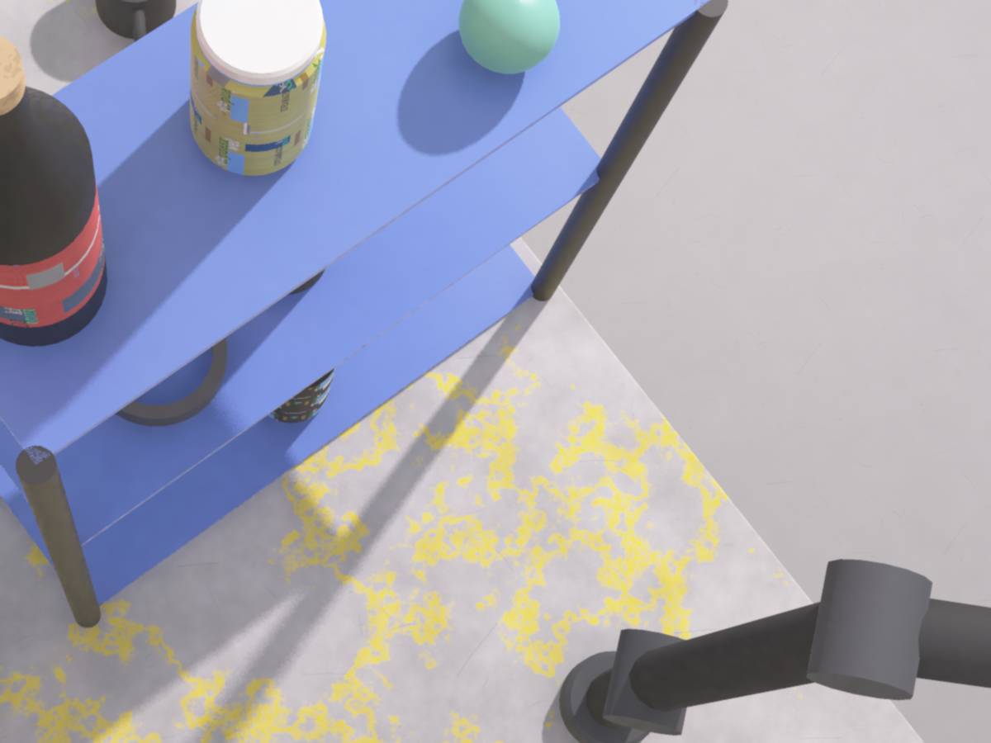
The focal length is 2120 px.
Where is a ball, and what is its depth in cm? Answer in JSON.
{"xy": [509, 32], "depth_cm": 115.7}
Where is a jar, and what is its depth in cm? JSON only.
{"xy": [254, 80], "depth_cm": 103.6}
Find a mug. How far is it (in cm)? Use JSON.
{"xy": [135, 16], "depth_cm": 175.6}
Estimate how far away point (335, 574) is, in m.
1.737
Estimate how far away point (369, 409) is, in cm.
176.8
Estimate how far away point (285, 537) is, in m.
1.739
